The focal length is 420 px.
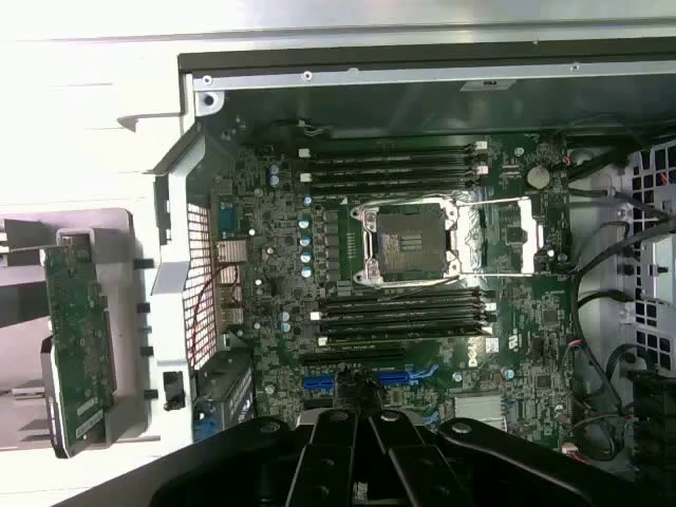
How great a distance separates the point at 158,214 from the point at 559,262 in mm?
327

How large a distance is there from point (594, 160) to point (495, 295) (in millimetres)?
156

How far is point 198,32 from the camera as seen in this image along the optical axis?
365 mm

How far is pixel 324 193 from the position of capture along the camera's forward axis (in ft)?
1.167

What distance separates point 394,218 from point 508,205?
0.102m

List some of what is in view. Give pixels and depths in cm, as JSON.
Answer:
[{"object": "gpu", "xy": [76, 342], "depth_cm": 30.9}]

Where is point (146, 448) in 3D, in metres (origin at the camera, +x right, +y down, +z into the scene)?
(-0.175, 0.175, 0.378)

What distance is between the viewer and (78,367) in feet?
1.023

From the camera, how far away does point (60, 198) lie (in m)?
0.369

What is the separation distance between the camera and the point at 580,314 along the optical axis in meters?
0.381

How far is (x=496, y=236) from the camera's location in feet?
1.195

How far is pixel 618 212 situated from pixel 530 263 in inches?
5.29

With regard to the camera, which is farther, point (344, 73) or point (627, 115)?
point (627, 115)

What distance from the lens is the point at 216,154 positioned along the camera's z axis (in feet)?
0.843

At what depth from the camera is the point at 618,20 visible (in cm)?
36.9

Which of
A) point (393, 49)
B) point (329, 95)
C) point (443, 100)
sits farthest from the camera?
point (443, 100)

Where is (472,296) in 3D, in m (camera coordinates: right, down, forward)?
(0.118, 0.033, 0.363)
